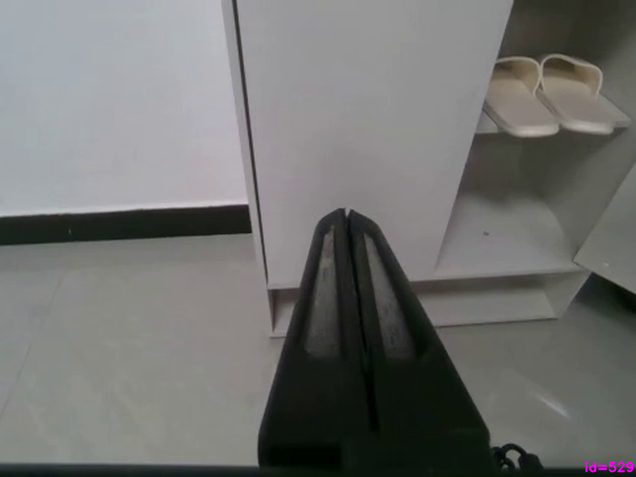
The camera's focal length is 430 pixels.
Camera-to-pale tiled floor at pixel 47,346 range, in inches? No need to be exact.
~25 inches
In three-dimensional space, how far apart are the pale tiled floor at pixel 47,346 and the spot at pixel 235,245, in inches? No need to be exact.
~13 inches
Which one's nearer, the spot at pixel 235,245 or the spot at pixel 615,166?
the spot at pixel 615,166
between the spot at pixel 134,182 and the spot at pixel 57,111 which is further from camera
the spot at pixel 134,182
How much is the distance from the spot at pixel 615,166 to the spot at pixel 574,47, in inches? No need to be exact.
~7 inches
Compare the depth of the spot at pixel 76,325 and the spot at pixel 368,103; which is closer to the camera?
the spot at pixel 368,103
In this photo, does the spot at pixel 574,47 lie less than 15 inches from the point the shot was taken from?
no
